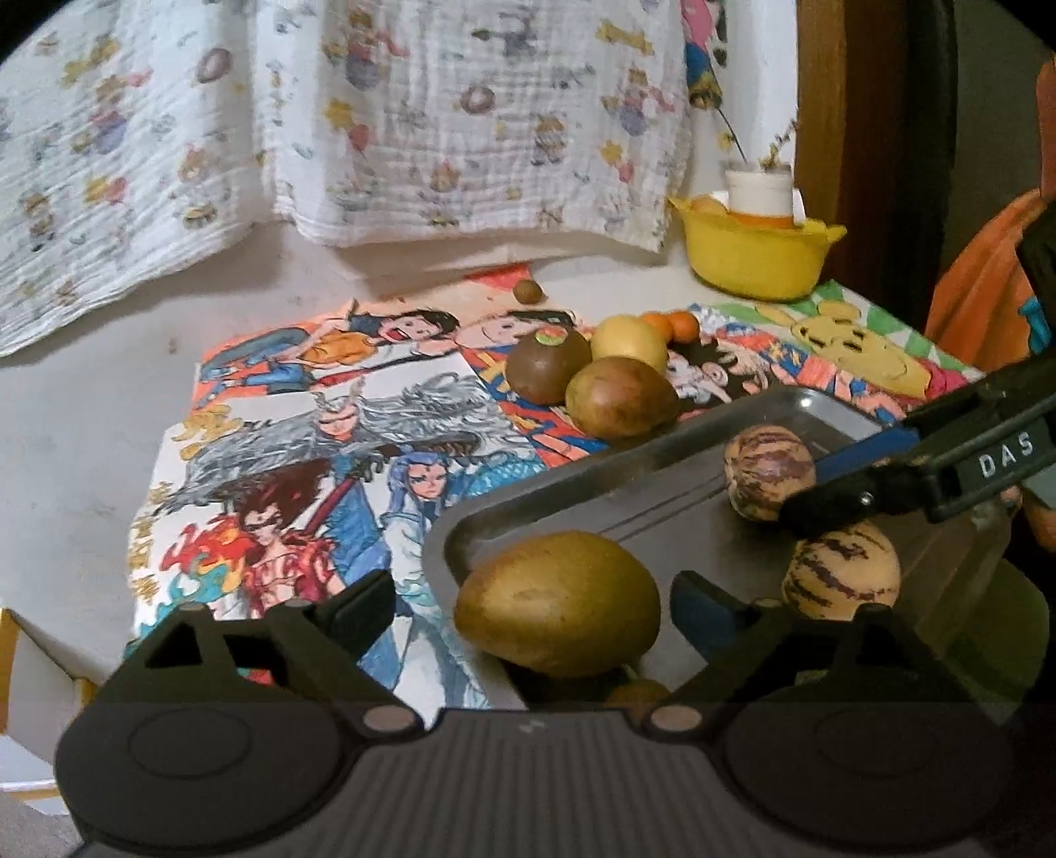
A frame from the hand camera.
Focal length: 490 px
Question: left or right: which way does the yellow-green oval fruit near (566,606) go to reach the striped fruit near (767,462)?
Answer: Right.

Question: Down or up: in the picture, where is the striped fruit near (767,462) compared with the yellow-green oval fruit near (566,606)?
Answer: Up.

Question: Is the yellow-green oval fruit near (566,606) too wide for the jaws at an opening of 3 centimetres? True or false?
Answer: True.

